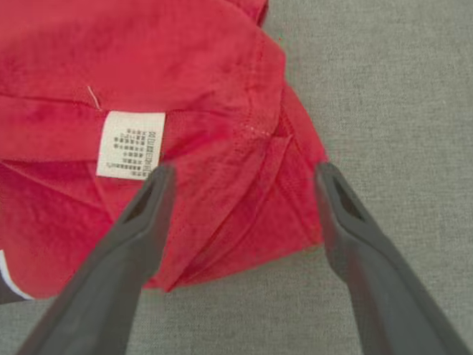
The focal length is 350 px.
* **depth of the white tag at pixel (132,129) (millimeters):** 160
* **the white tag at pixel (132,129)_width (millimeters):** 27
